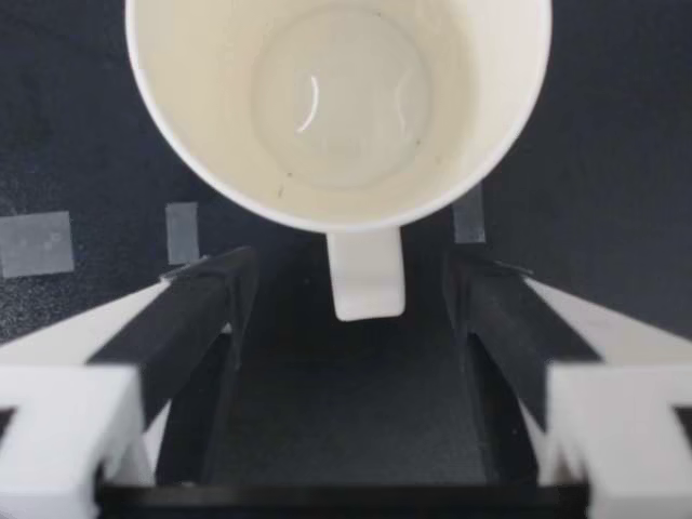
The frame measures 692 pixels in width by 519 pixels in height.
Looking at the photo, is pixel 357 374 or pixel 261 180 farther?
pixel 357 374

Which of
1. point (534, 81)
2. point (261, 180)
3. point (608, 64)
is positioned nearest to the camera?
point (534, 81)

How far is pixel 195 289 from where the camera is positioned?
3.83 inches

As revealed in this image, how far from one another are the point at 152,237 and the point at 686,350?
0.568 feet

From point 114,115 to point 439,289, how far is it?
115mm

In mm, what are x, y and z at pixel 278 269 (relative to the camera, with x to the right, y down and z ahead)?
(-20, 0, 217)

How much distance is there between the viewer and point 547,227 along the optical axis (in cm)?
21.6

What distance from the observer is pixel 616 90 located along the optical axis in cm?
21.4

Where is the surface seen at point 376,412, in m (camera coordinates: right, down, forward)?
(0.011, 0.046, 0.219)

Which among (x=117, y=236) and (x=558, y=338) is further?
(x=117, y=236)

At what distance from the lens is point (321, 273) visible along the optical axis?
8.52 inches

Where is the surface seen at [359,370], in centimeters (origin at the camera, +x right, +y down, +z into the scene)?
(0.5, 3.2, 21.9)

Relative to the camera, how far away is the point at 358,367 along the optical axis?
0.219m

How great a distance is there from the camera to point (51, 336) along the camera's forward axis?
0.078 meters

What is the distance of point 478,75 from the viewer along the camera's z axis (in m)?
0.168

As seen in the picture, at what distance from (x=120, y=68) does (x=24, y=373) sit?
16.6cm

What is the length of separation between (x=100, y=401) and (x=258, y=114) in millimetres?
157

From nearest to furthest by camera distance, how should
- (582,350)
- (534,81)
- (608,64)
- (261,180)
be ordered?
1. (582,350)
2. (534,81)
3. (261,180)
4. (608,64)

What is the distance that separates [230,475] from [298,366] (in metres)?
0.041

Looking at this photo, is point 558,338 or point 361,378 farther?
point 361,378

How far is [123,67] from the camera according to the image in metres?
0.213

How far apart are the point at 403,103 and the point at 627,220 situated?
0.079 m

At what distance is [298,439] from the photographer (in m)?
0.220
